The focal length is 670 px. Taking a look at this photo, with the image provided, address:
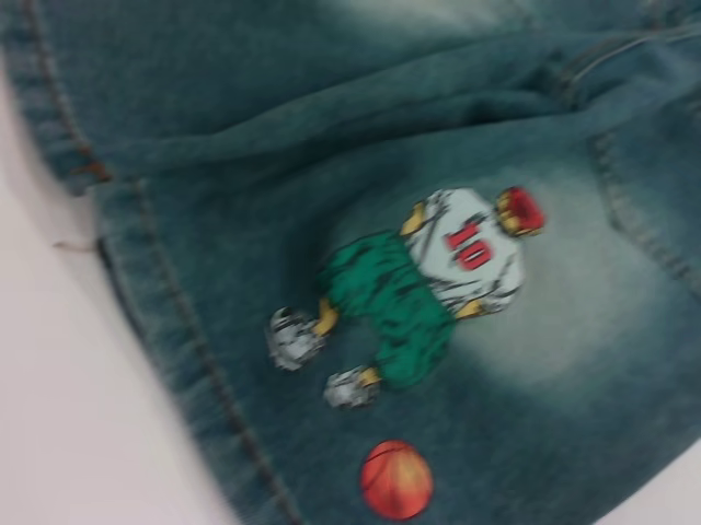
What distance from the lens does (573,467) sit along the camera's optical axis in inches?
10.82

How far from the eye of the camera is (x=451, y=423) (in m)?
0.261

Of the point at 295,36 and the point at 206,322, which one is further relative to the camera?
the point at 295,36

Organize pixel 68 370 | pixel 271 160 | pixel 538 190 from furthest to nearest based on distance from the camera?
1. pixel 538 190
2. pixel 271 160
3. pixel 68 370

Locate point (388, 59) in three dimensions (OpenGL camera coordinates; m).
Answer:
(0.021, 0.099, -0.319)

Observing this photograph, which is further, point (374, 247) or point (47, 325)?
point (374, 247)

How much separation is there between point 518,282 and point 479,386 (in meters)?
0.059

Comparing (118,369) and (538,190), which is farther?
(538,190)

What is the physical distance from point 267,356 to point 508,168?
0.162m

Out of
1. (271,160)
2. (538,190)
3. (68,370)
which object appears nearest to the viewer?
(68,370)

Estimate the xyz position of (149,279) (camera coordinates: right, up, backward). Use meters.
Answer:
(-0.066, -0.005, -0.228)

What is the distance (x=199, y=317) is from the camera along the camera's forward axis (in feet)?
0.757

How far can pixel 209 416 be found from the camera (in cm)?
22.0

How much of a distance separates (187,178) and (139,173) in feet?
0.056

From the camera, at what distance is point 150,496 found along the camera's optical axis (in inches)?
8.09

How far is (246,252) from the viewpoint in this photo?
0.247 metres

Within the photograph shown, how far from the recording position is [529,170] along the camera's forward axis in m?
0.333

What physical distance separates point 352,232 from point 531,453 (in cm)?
11.5

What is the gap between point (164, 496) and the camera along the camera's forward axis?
20.7cm

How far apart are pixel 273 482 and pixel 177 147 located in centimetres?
12.5

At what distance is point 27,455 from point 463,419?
15.5 cm

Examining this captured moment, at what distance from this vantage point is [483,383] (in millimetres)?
276

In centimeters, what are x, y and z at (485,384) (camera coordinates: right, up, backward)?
(5.9, -4.9, -27.7)
